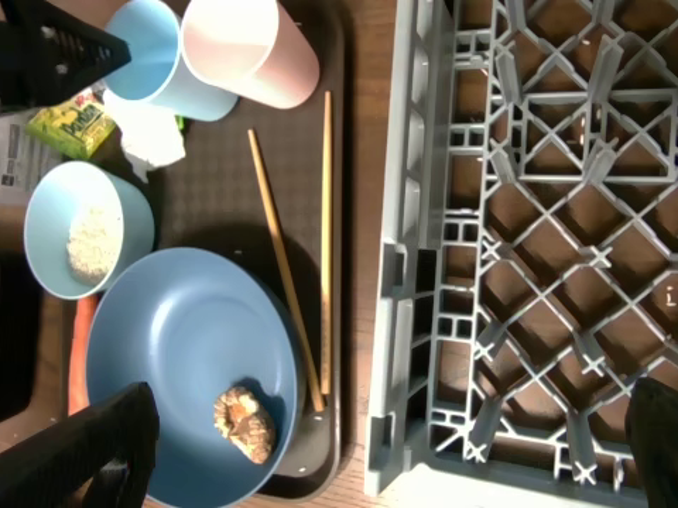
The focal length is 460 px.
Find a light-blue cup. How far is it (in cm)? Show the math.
Pixel: (76, 188)
Edge pixels: (32, 270), (131, 185)
Size in pixels = sqrt((131 - 32)^2 + (270 - 185)^2) = 130 px
Real size ≈ 12.1 cm
Depth = focal length * real size / size in pixels = 460 * 12.1 / 130 = 42.8 cm
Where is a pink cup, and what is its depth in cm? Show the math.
Pixel: (249, 51)
Edge pixels: (184, 54), (314, 54)
Size in pixels = 314 - 184 = 130 px
Real size ≈ 9.1 cm
Depth = focal length * real size / size in pixels = 460 * 9.1 / 130 = 32.2 cm
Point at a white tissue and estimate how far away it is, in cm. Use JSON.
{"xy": [146, 120], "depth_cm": 40.0}
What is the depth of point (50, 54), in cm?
27.4
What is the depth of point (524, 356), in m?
0.303
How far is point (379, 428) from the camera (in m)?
0.257
